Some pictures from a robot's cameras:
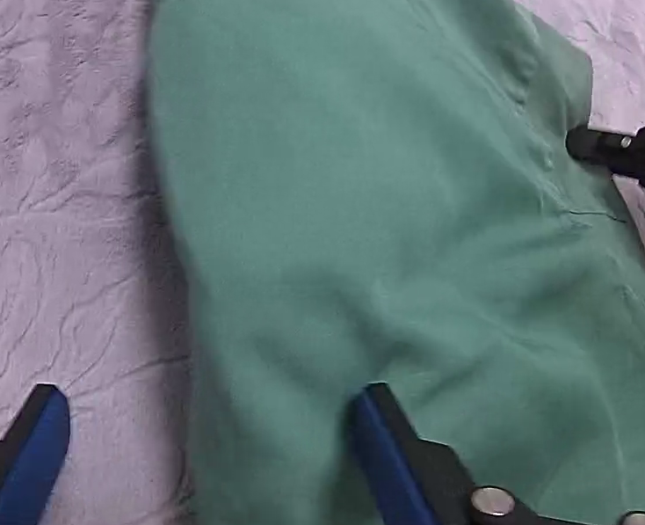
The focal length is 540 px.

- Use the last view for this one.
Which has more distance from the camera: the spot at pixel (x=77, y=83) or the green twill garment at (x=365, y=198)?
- The spot at pixel (x=77, y=83)
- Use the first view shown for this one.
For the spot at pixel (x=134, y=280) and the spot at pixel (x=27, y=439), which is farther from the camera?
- The spot at pixel (x=134, y=280)
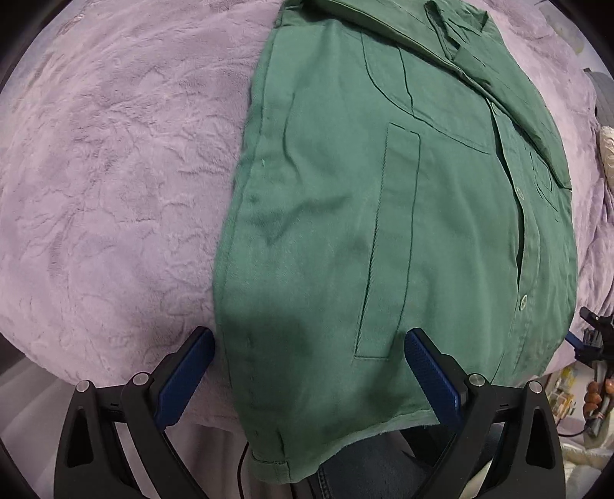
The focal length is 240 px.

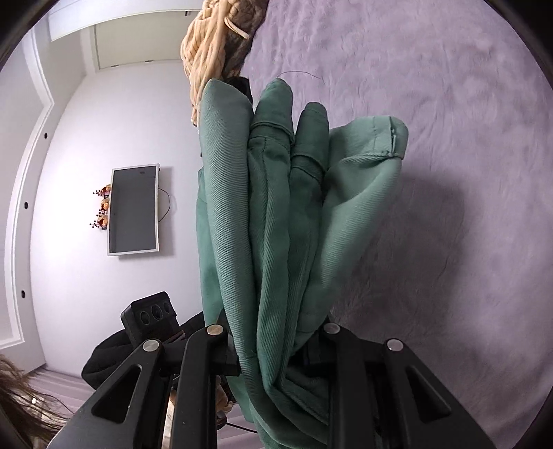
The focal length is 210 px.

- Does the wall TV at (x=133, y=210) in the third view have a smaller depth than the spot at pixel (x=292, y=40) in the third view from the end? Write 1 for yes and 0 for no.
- 0
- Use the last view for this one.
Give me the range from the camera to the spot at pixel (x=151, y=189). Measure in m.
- Approx. 1.460 m
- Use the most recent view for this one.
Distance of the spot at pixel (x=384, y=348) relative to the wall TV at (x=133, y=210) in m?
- Approx. 1.722 m
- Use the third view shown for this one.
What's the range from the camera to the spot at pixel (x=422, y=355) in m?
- Approx. 0.121 m
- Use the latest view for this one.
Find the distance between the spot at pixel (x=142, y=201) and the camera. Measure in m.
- Approx. 1.415 m
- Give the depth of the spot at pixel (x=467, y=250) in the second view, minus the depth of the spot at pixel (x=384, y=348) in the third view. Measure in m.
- 0.066 m
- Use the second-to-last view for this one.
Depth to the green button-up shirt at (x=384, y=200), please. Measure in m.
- Approx. 0.118 m
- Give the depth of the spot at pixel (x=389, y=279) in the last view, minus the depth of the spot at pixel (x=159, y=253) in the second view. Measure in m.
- 0.062 m
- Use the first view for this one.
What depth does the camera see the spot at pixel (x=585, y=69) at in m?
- Approx. 0.283 m
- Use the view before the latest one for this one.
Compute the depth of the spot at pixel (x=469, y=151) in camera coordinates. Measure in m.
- Approx. 0.141 m
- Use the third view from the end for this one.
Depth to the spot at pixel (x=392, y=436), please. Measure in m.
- Approx. 0.105 m
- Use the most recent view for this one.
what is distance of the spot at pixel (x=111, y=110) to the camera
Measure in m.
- Approx. 1.405 m
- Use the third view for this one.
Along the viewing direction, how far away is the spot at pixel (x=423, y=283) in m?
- Approx. 0.132 m
